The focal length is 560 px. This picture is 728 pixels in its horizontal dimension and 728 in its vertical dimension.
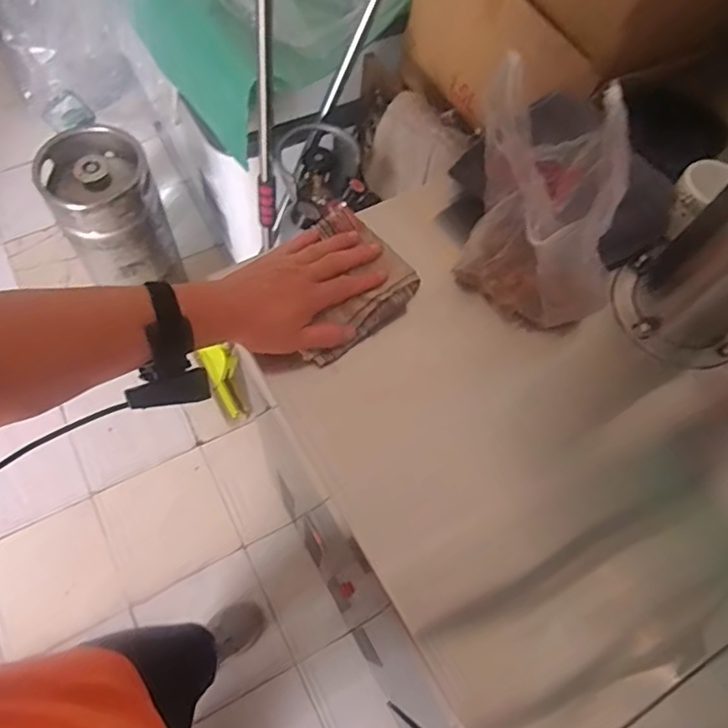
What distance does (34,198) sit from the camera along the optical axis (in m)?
1.787

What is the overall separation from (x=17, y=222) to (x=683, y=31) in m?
1.859

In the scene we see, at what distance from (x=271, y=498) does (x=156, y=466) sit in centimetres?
30.4

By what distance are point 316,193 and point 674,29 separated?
0.569 metres

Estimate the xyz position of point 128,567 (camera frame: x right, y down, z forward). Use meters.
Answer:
(-0.559, 0.483, 1.297)

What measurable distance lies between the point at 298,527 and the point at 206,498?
0.802ft

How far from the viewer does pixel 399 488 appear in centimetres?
133.7

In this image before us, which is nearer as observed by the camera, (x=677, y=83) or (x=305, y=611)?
(x=677, y=83)

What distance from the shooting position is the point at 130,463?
4.518 ft

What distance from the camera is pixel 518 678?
3.355 ft

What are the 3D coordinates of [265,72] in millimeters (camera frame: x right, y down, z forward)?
(-146, -429, 834)

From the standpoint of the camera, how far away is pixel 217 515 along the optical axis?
1373 mm

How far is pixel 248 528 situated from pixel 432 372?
1.938 ft

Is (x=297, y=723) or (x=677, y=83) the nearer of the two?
(x=677, y=83)

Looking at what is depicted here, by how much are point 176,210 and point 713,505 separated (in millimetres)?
1618

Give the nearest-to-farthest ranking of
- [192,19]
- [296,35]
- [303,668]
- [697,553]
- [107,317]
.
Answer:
[107,317] < [697,553] < [296,35] < [192,19] < [303,668]

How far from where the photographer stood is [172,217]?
179.1cm

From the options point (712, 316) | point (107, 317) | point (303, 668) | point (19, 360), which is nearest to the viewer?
point (19, 360)

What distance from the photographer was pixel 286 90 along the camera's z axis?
0.961 m

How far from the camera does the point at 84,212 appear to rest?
107.5 cm

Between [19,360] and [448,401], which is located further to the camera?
[448,401]

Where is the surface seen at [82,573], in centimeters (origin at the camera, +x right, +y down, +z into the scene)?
(-65.8, 49.0, 127.4)

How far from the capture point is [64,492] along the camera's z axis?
1.323 meters
